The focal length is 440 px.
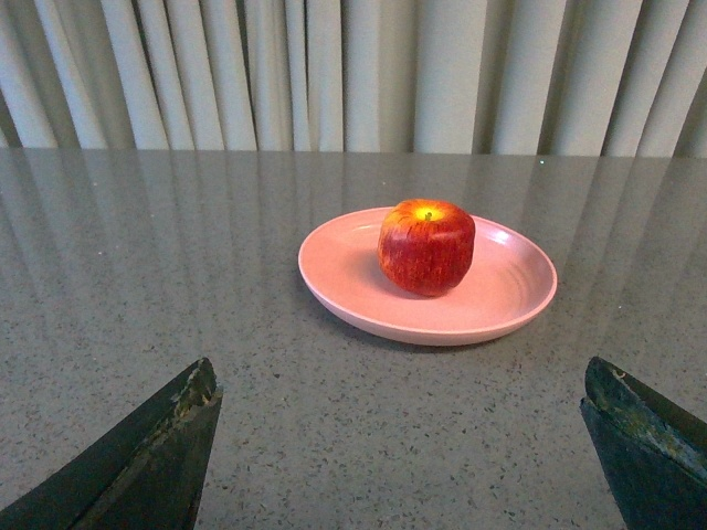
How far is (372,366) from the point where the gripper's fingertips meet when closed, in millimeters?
177

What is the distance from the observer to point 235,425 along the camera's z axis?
9.17 inches

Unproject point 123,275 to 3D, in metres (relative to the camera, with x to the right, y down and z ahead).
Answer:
(-0.193, 0.004, 0.368)

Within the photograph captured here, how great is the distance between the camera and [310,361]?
0.28m

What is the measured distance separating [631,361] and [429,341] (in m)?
0.14

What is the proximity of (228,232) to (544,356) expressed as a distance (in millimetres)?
312

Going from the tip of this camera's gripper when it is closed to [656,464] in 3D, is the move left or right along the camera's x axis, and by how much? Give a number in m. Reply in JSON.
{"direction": "right", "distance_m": 0.045}

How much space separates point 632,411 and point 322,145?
687mm

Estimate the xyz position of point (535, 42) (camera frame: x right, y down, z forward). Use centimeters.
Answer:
(26.0, -32.6, 62.3)

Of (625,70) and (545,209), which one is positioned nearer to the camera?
(545,209)

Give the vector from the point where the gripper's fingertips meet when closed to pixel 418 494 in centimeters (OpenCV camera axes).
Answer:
(2.1, 8.1, 9.9)

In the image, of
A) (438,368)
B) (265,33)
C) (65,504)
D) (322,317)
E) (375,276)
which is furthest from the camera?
(265,33)

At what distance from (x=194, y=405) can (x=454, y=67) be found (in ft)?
2.21

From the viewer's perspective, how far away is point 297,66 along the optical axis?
2.131ft

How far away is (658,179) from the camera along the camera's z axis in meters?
0.62

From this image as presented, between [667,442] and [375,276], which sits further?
[375,276]

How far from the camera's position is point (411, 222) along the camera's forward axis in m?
0.31

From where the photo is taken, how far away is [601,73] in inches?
25.37

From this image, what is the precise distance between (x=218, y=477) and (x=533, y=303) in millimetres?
227

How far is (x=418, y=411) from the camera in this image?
0.24 meters

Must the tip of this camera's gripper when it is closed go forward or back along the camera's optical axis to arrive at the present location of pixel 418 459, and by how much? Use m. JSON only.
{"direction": "forward", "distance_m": 0.115}

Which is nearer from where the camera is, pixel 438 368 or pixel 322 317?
pixel 438 368

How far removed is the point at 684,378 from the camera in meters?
0.27

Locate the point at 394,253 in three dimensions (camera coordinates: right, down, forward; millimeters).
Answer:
(29, -12, 310)

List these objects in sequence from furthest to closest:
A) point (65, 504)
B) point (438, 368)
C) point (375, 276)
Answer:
point (375, 276) → point (438, 368) → point (65, 504)

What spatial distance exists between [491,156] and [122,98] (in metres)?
0.60

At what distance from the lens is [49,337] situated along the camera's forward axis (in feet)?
0.97
